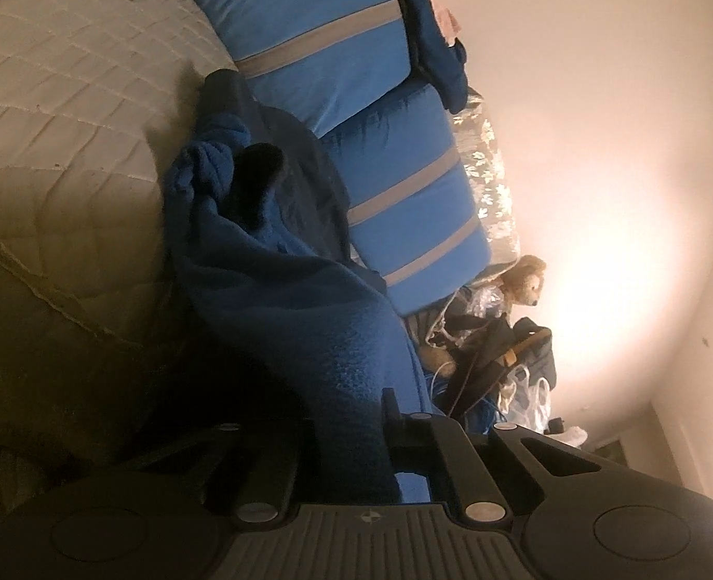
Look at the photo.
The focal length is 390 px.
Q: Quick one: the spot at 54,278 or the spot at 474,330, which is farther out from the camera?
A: the spot at 474,330
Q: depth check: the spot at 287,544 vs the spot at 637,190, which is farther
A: the spot at 637,190
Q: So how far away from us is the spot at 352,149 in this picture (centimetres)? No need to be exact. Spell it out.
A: seventy-two centimetres
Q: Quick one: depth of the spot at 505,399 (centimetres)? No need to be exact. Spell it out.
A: one hundred five centimetres
